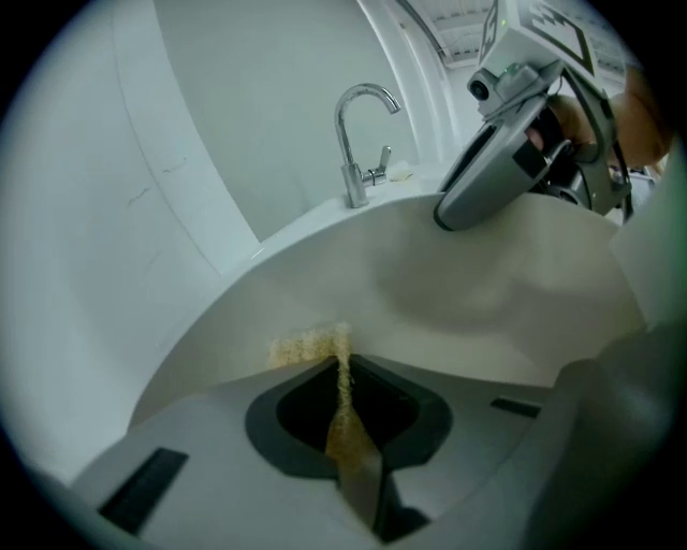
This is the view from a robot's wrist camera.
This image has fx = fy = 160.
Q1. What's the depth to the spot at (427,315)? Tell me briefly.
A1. I'd estimate 12.4 cm.

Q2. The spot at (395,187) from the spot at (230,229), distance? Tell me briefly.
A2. Somewhere around 47.0 cm.

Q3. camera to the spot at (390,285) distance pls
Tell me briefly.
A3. I'd say 13.2 cm.

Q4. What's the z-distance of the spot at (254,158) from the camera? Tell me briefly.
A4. Somewhere near 34.5 cm.

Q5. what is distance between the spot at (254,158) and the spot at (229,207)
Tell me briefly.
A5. Estimated: 23.5 cm.

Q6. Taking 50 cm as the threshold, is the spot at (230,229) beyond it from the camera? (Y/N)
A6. N

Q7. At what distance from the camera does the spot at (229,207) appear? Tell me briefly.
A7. Somewhere near 22.7 cm.

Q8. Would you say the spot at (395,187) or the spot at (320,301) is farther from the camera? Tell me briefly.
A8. Looks like the spot at (395,187).

